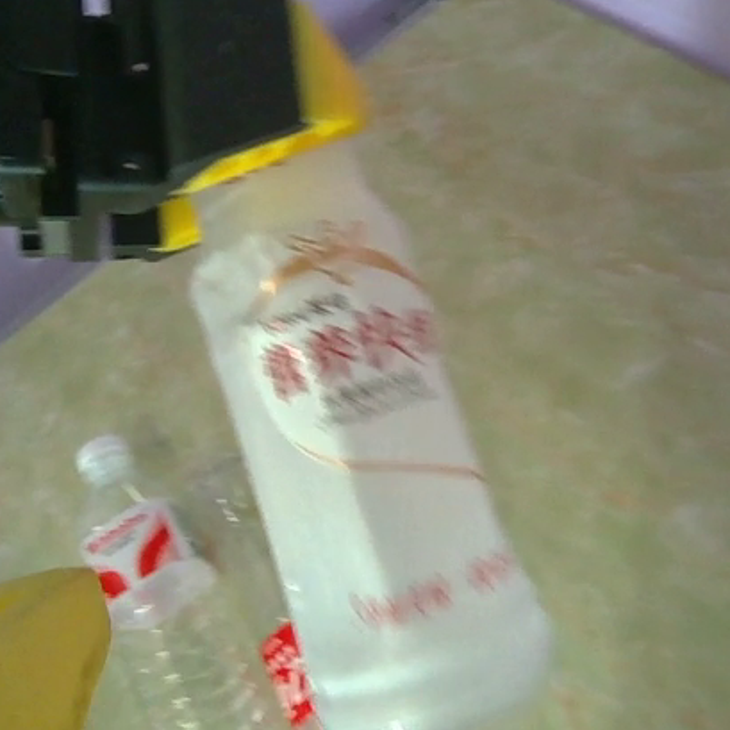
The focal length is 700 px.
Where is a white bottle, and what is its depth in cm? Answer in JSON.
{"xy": [418, 614], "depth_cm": 16.6}
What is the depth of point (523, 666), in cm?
17.3
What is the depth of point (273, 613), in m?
0.43
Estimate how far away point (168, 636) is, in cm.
43.9
